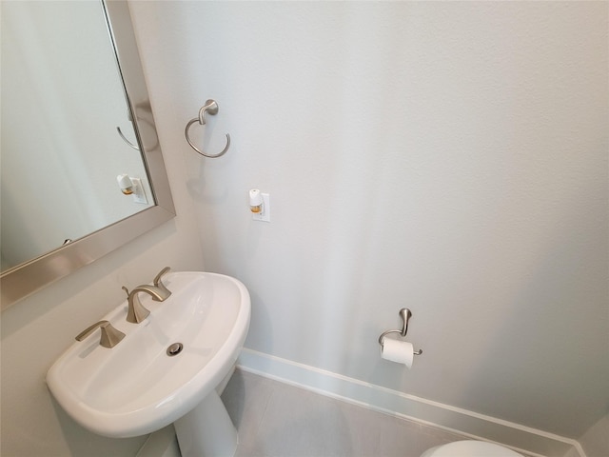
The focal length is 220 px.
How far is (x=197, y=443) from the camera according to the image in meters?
0.88

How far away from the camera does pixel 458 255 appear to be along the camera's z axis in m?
0.74

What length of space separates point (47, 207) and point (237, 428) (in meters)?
1.20

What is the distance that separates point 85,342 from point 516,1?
1.33 metres

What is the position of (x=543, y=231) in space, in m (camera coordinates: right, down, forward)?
(0.69, 0.01, 0.65)

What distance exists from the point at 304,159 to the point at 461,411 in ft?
4.32

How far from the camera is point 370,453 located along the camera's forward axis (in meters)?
1.01

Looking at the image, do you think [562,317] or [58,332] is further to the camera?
[562,317]

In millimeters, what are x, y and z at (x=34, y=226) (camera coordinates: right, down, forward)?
(-653, -6, 539)

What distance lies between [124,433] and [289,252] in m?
0.65

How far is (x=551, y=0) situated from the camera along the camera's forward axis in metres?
0.47

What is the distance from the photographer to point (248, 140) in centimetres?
78

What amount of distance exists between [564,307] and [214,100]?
1.33 m

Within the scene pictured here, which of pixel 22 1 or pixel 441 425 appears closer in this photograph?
pixel 22 1

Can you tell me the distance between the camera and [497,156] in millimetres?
603

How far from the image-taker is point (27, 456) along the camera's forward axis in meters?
0.54

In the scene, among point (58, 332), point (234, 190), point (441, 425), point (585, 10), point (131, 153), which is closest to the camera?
point (585, 10)

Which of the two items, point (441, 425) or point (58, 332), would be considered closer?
point (58, 332)

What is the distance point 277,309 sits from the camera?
109 centimetres

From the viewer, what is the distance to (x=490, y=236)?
2.26 feet

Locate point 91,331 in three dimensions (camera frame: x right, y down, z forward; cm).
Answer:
(-57, 28, 59)

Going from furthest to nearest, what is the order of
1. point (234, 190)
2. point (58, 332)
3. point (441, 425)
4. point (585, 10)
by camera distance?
point (441, 425) → point (234, 190) → point (58, 332) → point (585, 10)

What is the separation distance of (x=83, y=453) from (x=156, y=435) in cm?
31
